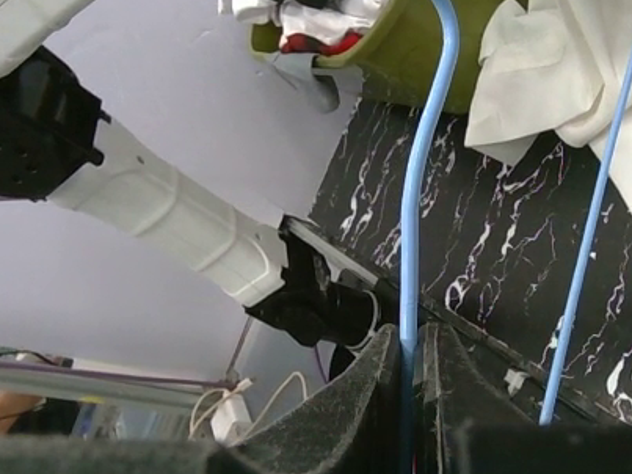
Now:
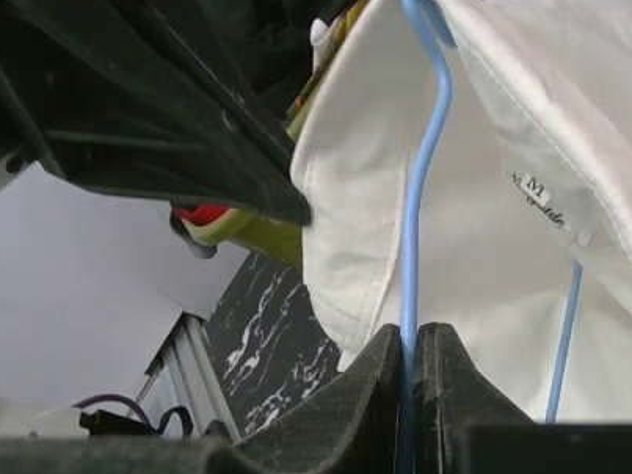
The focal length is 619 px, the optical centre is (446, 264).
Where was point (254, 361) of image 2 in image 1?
[368, 216]
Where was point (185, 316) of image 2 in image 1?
[286, 218]
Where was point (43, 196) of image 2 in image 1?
[164, 117]
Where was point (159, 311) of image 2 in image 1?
[265, 214]
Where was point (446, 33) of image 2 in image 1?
out of view
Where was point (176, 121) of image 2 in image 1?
out of view
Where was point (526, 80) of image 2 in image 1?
out of view
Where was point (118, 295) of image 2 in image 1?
[232, 202]
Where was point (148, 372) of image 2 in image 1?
hidden
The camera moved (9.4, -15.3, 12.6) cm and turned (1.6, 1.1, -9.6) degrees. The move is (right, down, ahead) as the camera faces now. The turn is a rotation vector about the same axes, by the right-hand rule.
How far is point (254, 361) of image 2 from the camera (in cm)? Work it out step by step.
In image 1: (368, 216)
Lens distortion: small
With the camera's turn undone = (368, 216) rotated by (-1.6, -1.1, 9.6) degrees = (364, 220)
Disparity in y = 220 − 361 = -141 px
Pixels from centre = 220 − 264 = -44 px
Depth = (focal length × move down − pixels from centre × move ahead) / disparity = (619 × (-15.3) − (-44) × 12.6) / (-141) = (-9470.7 − (-554.4)) / (-141) = -8916.3 / (-141) = 63.2 cm
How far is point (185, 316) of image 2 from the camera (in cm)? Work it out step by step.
In image 1: (286, 218)
Lens distortion: small
With the camera's turn undone = (286, 218) rotated by (-1.6, -1.1, 9.6) degrees = (282, 208)
Disparity in y = 208 − 316 = -108 px
Pixels from centre = 208 − 264 = -56 px
Depth = (focal length × move down − pixels from centre × move ahead) / disparity = (619 × (-15.3) − (-56) × 12.6) / (-108) = (-9470.7 − (-705.6)) / (-108) = -8765.1 / (-108) = 81.2 cm
